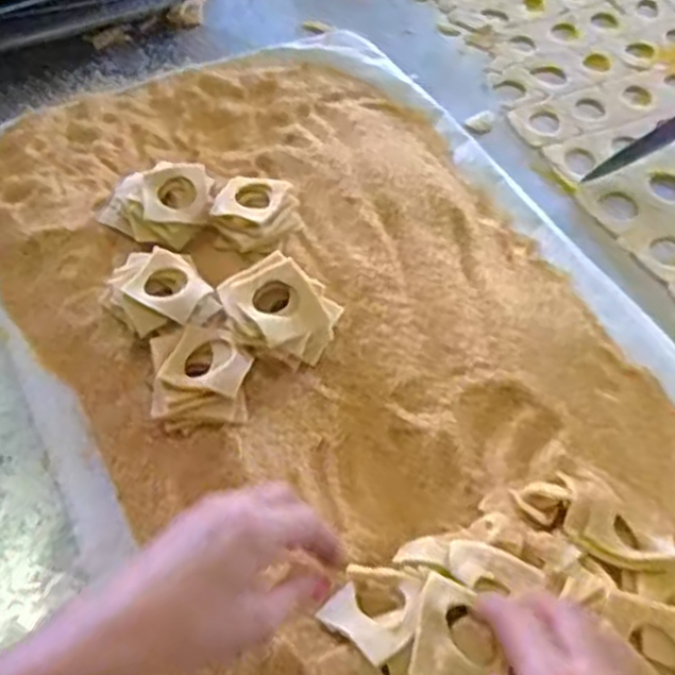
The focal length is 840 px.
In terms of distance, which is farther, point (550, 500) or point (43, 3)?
point (43, 3)

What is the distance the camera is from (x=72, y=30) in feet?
2.862

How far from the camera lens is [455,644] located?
0.524 meters

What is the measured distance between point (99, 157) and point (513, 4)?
1.751 ft

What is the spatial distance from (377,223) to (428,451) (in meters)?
0.205

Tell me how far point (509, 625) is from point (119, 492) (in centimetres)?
27.6

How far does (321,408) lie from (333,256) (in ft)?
0.442

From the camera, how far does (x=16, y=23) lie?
0.839m

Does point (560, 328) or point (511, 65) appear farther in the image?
point (511, 65)

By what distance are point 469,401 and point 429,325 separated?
6.4 centimetres

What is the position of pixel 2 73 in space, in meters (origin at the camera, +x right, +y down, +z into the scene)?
(-0.360, -0.281, 0.839)

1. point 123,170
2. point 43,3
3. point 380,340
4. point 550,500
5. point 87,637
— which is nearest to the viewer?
point 87,637

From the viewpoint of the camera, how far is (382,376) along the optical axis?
0.648 meters

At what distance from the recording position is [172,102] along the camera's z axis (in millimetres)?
840

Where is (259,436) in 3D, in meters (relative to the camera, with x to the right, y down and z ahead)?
(-0.056, 0.067, 0.610)

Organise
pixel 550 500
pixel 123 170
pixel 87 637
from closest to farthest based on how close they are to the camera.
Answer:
pixel 87 637, pixel 550 500, pixel 123 170

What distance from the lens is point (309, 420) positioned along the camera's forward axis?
0.630 m

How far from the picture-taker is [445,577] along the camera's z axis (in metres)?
0.538

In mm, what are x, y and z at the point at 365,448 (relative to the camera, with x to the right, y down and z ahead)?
(16, 73, 624)

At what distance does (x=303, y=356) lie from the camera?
63.0 centimetres

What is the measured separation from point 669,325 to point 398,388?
246mm

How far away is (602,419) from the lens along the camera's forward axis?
664 millimetres

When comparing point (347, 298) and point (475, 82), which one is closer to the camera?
point (347, 298)
